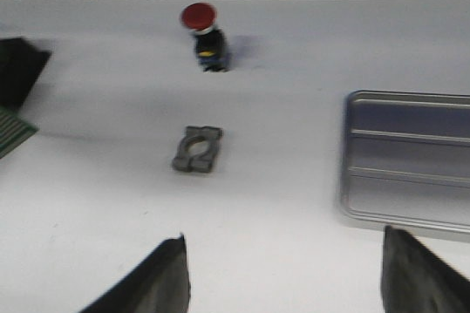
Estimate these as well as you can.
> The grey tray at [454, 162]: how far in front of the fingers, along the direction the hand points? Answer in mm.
279
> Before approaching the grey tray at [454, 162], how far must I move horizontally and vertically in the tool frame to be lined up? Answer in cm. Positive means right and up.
(+16.3, -8.5)
